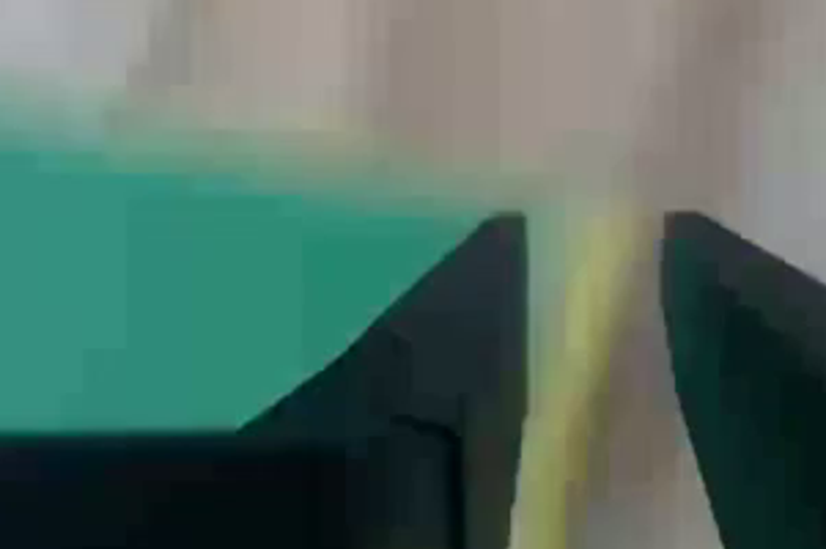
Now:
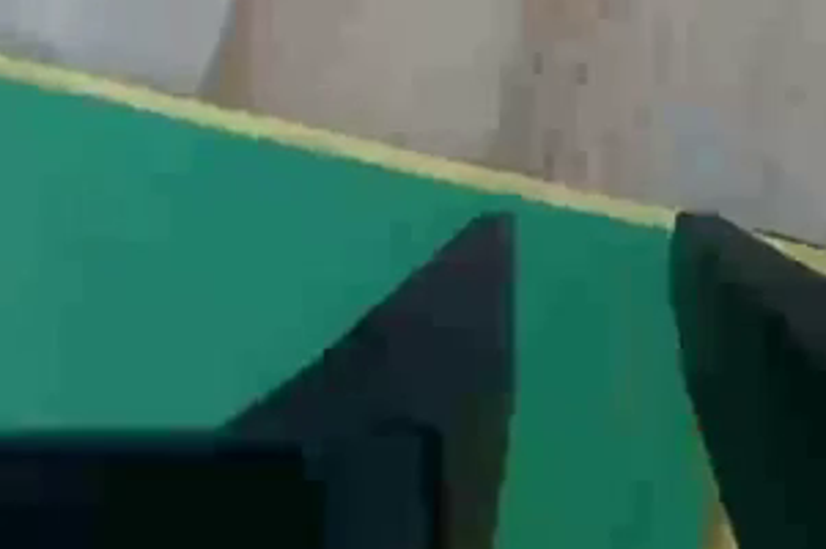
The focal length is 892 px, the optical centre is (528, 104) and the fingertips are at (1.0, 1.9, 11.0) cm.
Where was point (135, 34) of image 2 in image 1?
[78, 54]
